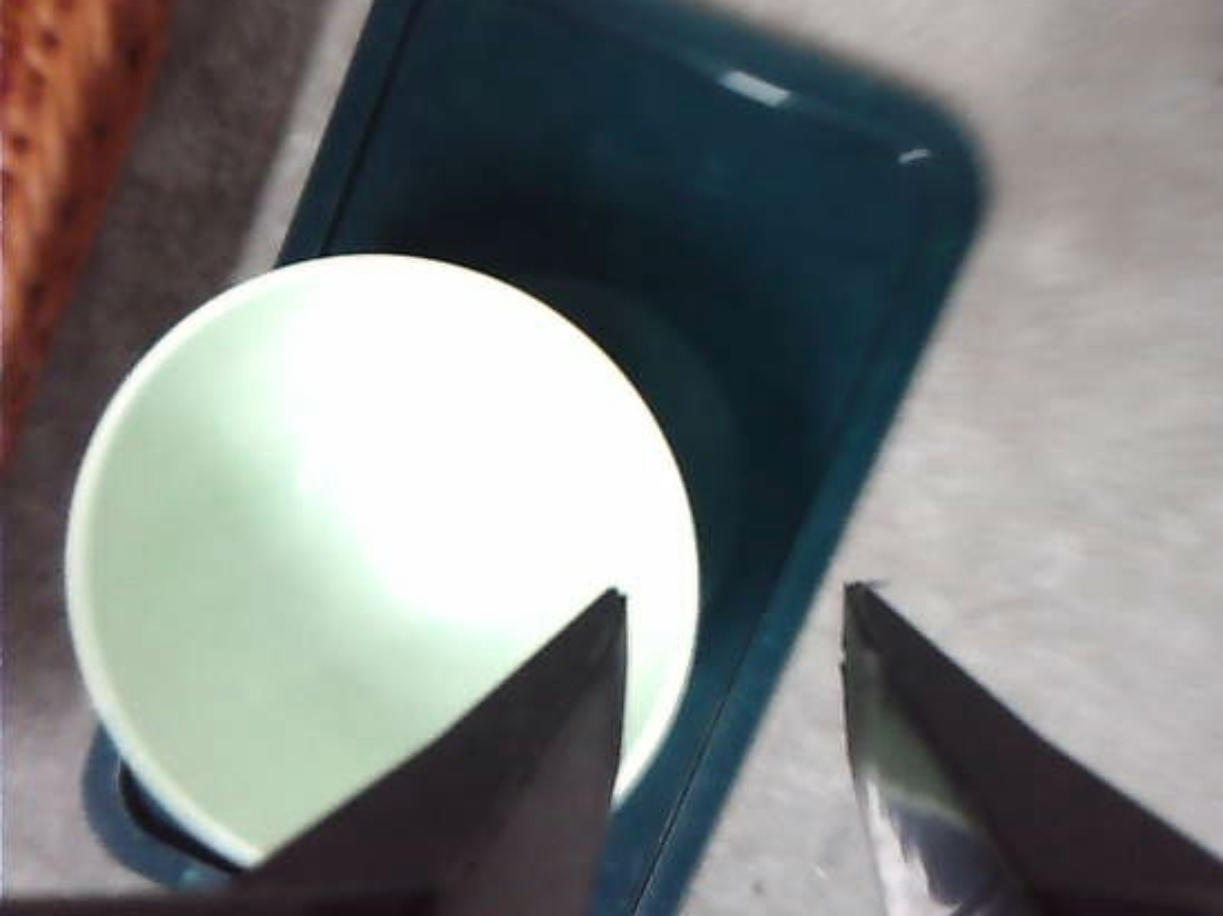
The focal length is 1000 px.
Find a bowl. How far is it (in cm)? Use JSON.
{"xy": [379, 553], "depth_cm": 25.8}
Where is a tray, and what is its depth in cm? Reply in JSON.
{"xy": [803, 295], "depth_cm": 25.4}
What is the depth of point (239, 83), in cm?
26.4
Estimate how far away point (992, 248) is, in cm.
25.3
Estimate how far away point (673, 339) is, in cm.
25.7
